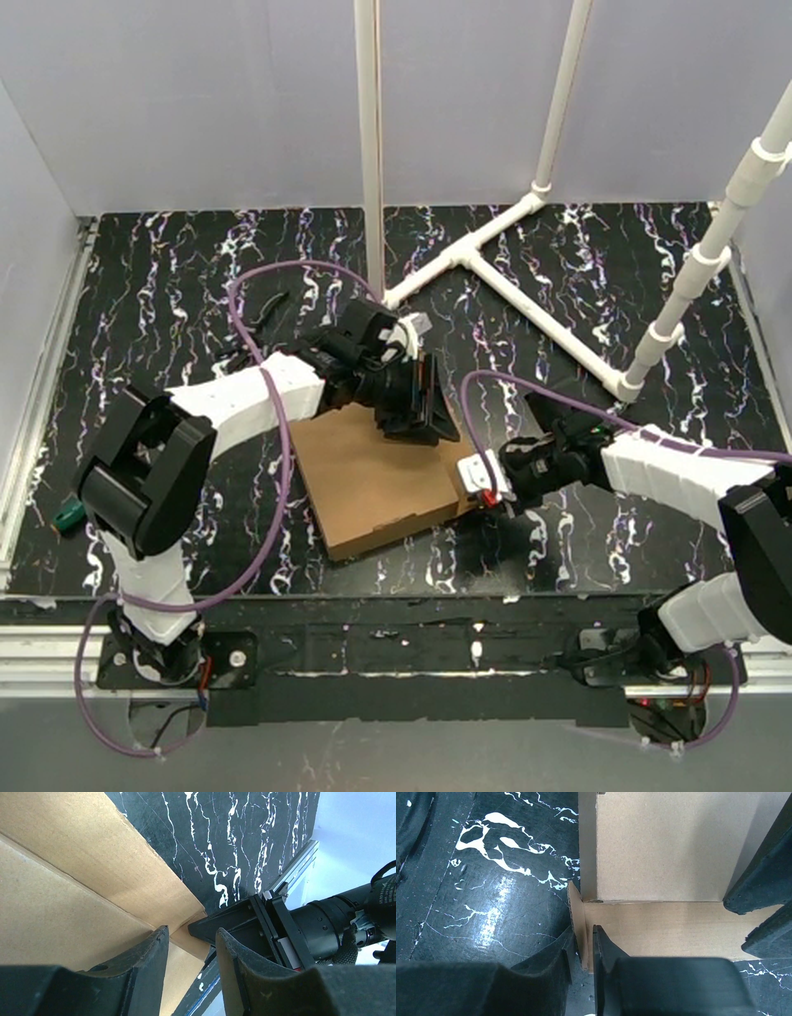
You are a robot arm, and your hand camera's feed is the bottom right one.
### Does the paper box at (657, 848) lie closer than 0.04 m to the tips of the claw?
No

